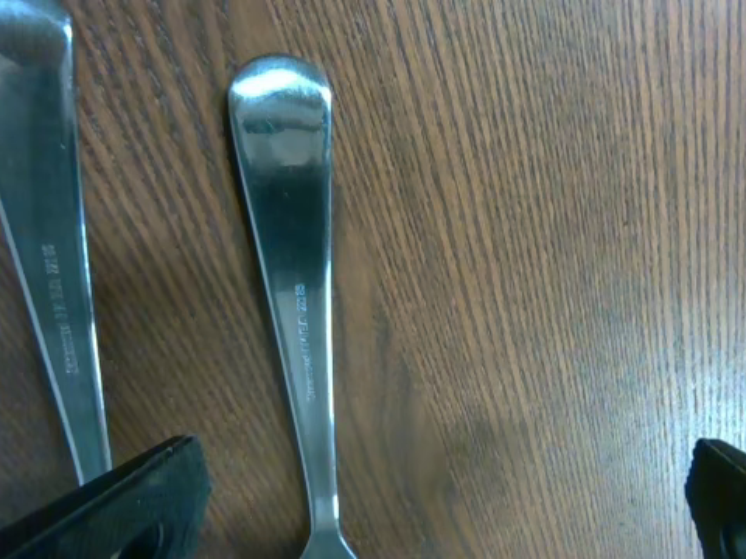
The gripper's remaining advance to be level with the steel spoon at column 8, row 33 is 2.7 cm.
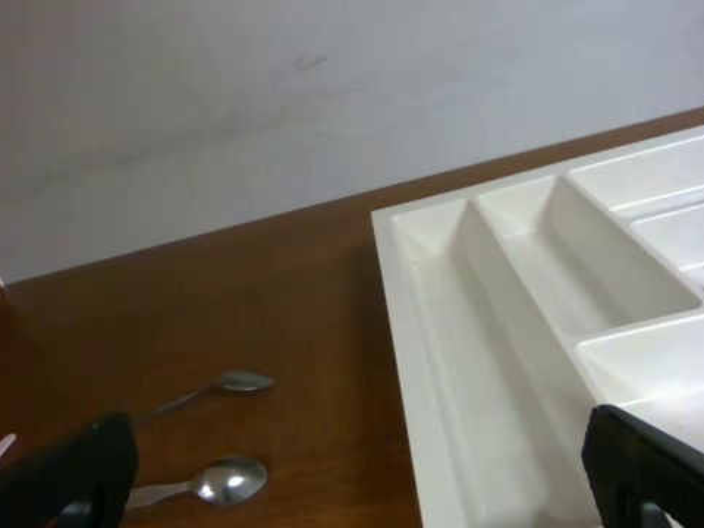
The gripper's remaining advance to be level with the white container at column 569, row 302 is 23.9 cm.
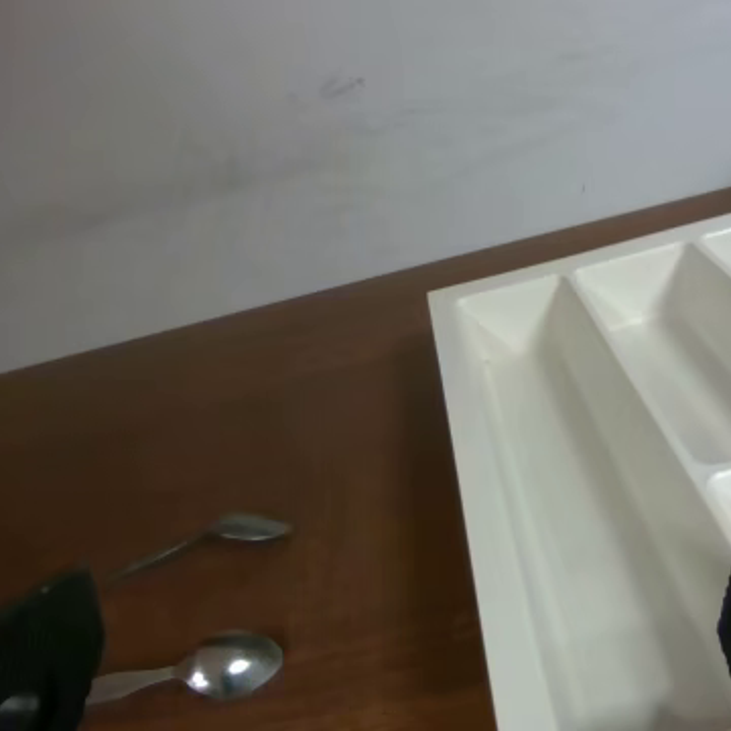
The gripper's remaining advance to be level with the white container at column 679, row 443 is 16.4 cm.
